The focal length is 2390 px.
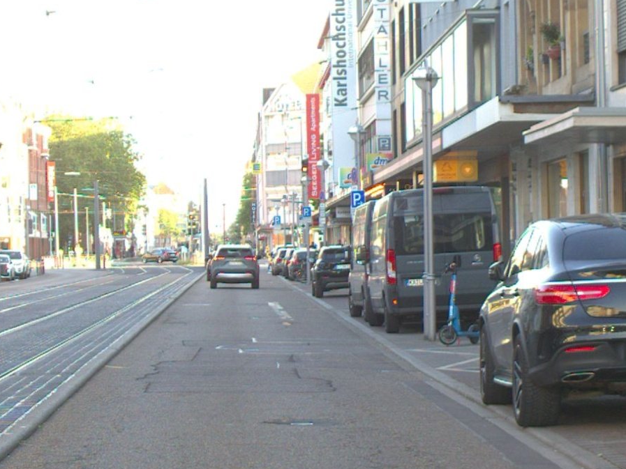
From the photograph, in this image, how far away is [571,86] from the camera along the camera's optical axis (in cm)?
4904

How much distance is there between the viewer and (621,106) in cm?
4226

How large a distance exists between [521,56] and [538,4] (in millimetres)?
2877

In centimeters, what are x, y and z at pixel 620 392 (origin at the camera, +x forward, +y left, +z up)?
(1963, -251, -129)

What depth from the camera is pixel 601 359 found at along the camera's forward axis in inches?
737

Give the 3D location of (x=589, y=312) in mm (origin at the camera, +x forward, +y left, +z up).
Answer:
(18845, -2170, -611)

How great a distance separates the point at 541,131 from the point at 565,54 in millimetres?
2939

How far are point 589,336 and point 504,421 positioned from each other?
2060 millimetres

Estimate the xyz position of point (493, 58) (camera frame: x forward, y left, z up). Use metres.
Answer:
(56.88, -4.26, 4.14)

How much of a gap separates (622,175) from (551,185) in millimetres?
10759

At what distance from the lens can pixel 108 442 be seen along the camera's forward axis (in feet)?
62.7

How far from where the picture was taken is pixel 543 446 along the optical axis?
60.1 ft

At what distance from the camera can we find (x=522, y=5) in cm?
5675

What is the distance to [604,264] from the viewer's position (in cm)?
1900

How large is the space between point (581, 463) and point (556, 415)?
93.5 inches

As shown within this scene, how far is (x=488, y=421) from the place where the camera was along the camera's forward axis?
20.6 meters

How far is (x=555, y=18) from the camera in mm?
50530

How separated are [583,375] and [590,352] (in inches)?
12.7
